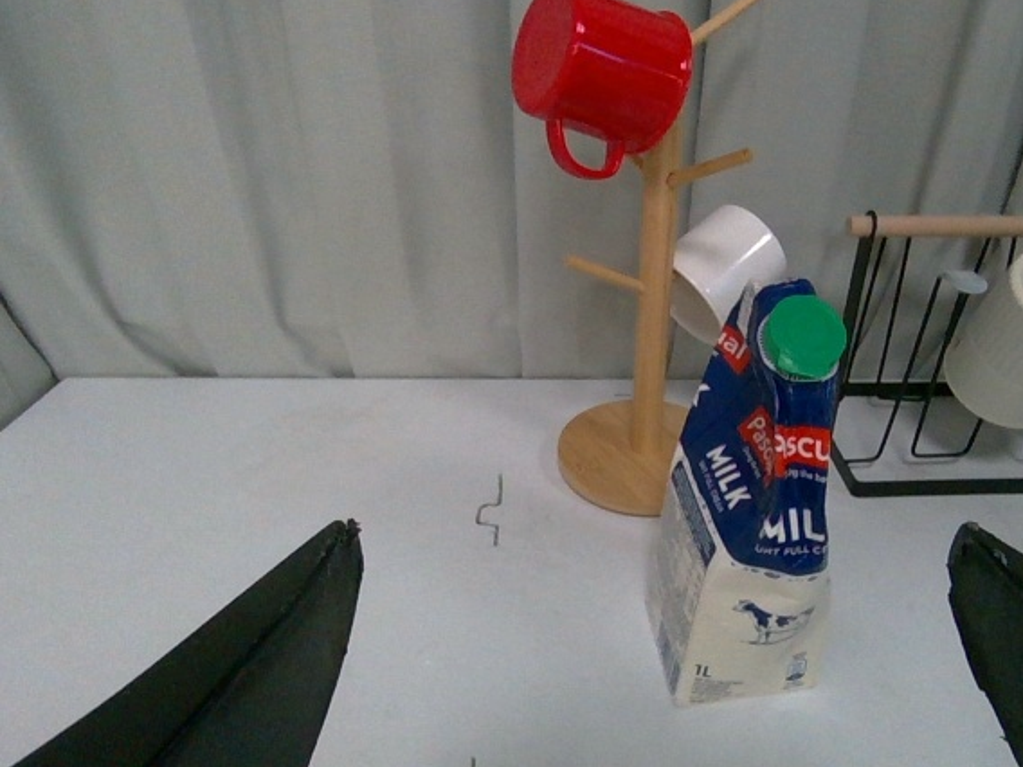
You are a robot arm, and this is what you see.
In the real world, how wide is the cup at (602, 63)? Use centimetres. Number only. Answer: 8.6
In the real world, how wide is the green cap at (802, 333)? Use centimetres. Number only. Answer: 2.9
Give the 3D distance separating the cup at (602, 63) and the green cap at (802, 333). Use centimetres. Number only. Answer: 16.0
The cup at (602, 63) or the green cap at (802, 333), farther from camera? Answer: cup
